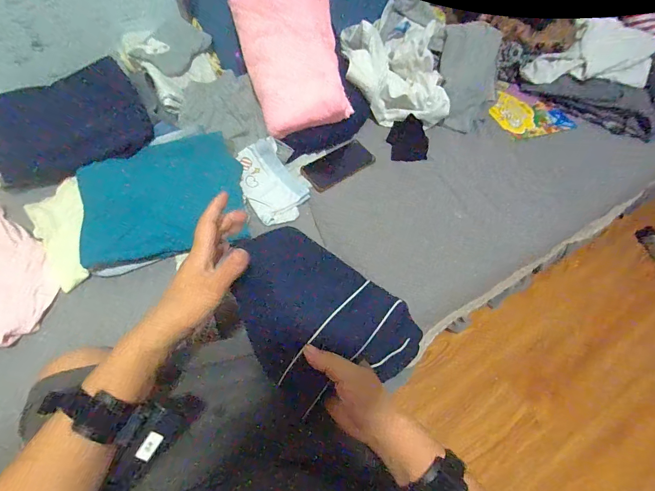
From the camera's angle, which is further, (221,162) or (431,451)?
(221,162)

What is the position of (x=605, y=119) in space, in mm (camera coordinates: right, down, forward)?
(696, -314, 862)

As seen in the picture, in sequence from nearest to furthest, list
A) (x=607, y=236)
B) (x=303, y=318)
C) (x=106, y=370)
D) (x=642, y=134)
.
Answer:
(x=106, y=370)
(x=303, y=318)
(x=642, y=134)
(x=607, y=236)

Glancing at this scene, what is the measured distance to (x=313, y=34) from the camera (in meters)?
0.708

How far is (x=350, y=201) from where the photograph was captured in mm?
709

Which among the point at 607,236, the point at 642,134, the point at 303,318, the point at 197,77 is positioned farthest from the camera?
the point at 607,236

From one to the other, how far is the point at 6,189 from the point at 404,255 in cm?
74.8

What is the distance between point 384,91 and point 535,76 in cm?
46.9

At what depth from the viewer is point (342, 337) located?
1.270 ft

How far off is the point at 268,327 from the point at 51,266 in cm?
44.0

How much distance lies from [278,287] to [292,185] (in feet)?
1.160

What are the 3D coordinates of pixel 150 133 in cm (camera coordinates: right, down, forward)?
(-34.7, -21.9, 67.5)

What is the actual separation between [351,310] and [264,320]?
9.9 cm

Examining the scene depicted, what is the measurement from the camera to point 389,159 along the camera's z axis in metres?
0.761

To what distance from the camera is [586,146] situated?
33.30 inches

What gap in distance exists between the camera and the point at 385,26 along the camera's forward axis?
92.6cm

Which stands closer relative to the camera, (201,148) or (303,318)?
(303,318)

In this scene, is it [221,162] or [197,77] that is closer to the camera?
[221,162]

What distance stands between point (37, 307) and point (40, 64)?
0.621 m

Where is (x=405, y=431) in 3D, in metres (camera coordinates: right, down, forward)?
(0.076, 0.181, 0.335)

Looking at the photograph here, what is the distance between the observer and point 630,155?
2.736 ft

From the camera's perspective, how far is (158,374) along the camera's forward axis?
0.334 meters

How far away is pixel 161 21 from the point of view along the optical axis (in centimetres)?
84.5
